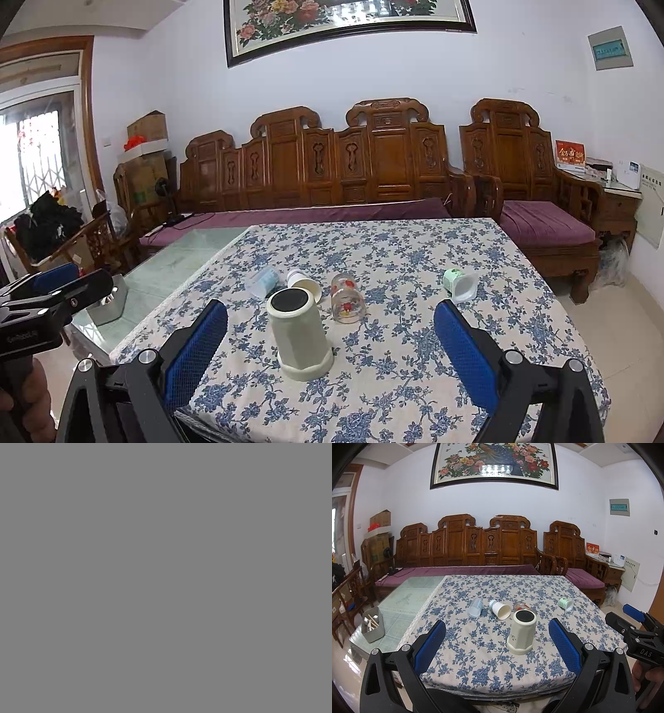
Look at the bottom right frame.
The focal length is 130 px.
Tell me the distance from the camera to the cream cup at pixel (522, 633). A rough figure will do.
About 0.3 meters
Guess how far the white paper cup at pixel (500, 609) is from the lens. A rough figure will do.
About 0.5 meters
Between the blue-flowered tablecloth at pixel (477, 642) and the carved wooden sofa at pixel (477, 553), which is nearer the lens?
The blue-flowered tablecloth
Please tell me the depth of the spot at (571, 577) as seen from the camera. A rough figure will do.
About 1.2 meters
